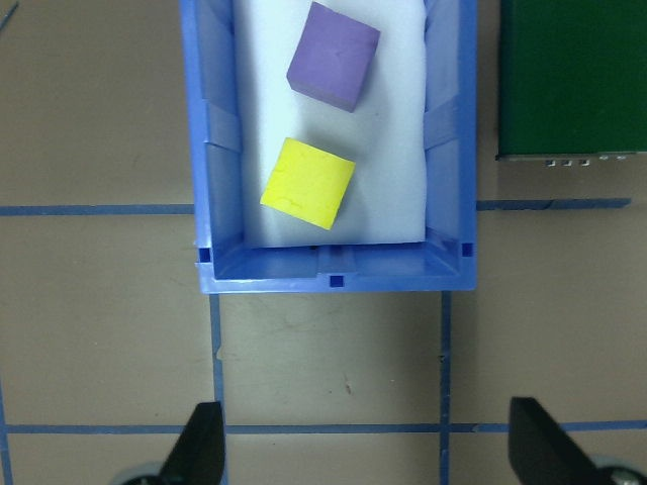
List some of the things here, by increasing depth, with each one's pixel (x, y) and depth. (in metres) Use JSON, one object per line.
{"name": "purple cube", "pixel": [334, 55], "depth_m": 0.358}
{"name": "blue plastic bin", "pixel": [446, 260], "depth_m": 0.367}
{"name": "yellow cube", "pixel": [307, 183], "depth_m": 0.372}
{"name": "green box", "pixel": [573, 73], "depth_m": 0.377}
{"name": "white foam sheet", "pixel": [384, 202], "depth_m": 0.433}

